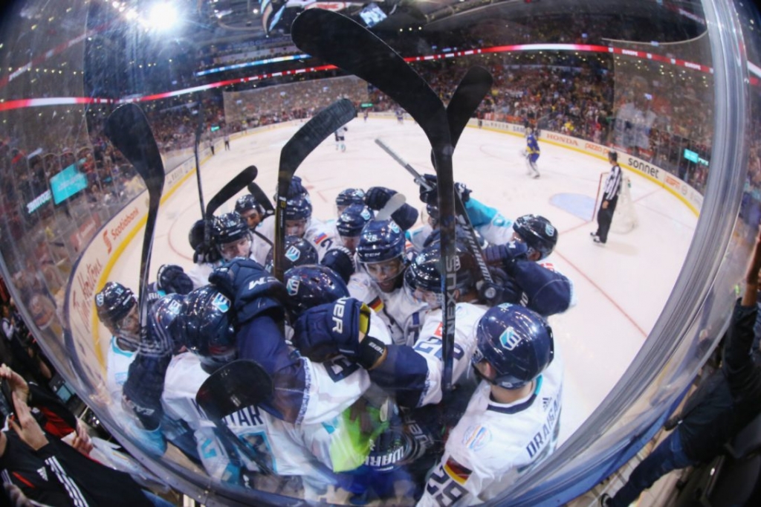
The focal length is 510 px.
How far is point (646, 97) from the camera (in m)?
1.567
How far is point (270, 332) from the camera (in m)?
1.497
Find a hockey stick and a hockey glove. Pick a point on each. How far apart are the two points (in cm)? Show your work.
Hockey stick: at (415, 100), depth: about 127.9 cm
Hockey glove: at (338, 333), depth: about 152.6 cm
Gap across the image: about 65.1 cm
Depth gap = 152.6 - 127.9 = 24.7 cm
Total distance = sqrt(gap across the image^2 + depth gap^2) = sqrt(65.1^2 + 24.7^2) = 69.6 cm
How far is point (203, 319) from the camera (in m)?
1.570
